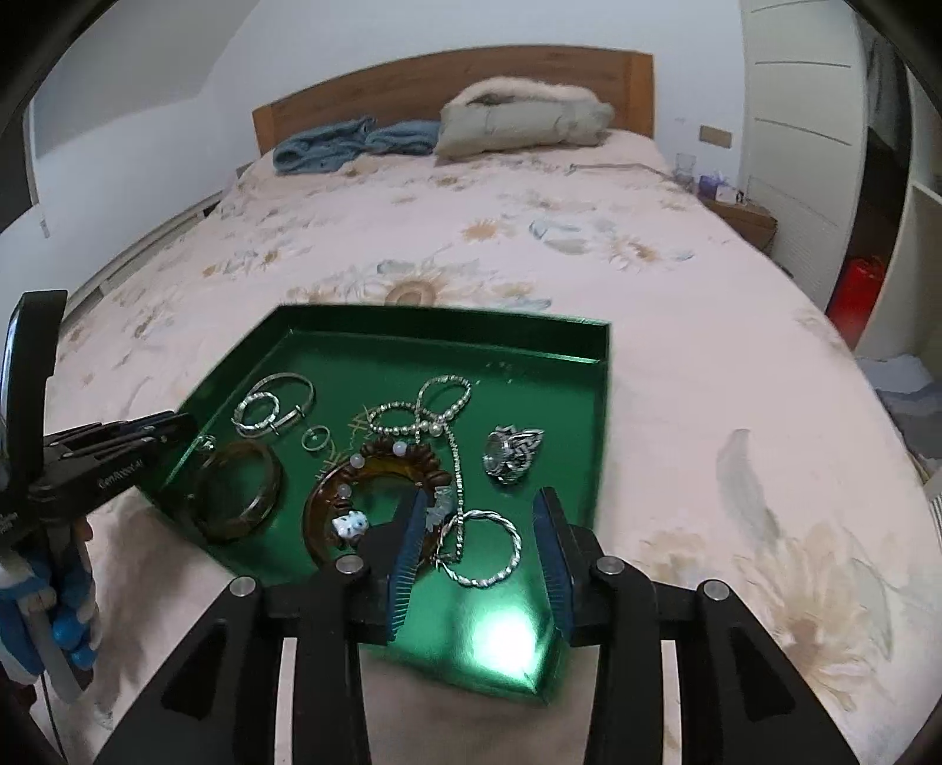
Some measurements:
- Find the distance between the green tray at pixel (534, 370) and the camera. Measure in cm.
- 24.8 centimetres.
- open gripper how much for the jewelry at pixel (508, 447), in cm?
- 2.7 centimetres.
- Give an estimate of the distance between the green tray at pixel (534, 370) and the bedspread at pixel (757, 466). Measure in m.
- 0.162 metres.
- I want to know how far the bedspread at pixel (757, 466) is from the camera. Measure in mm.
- 167 millimetres.
